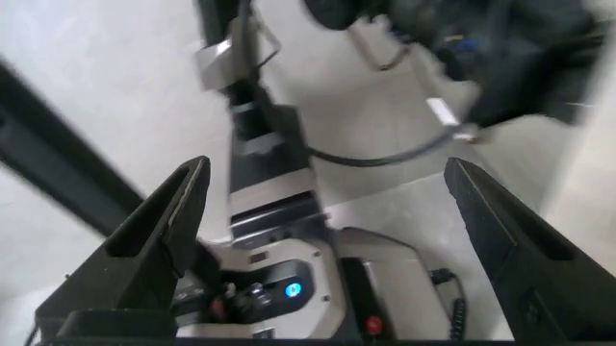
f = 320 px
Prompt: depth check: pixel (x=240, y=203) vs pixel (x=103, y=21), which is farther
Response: Pixel (x=103, y=21)

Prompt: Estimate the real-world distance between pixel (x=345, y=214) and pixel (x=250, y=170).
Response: 624 mm

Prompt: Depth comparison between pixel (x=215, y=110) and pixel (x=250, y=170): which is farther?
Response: Pixel (x=215, y=110)

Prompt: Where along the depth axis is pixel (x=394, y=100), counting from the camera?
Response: 849 mm

